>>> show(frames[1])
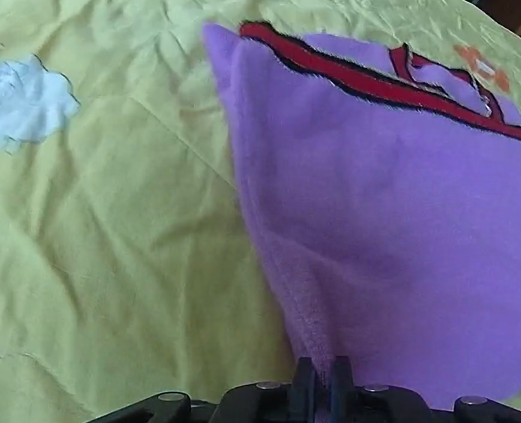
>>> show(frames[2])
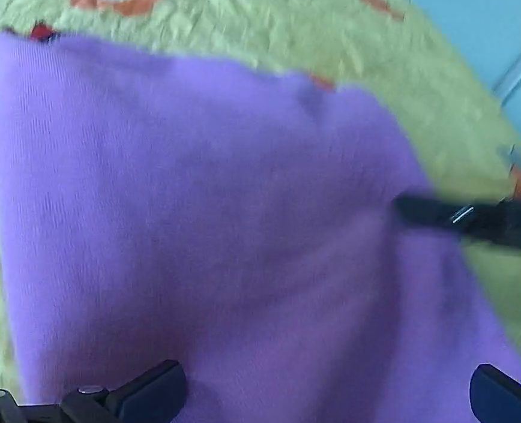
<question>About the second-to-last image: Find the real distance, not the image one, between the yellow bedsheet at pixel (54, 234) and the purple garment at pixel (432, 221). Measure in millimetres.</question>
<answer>201 millimetres</answer>
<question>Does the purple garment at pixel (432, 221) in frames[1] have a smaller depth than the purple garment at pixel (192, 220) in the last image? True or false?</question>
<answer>False</answer>
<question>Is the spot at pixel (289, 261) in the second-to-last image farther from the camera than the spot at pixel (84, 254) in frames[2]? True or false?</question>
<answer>True</answer>
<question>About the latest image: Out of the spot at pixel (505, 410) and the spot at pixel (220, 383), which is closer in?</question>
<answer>The spot at pixel (505, 410)</answer>
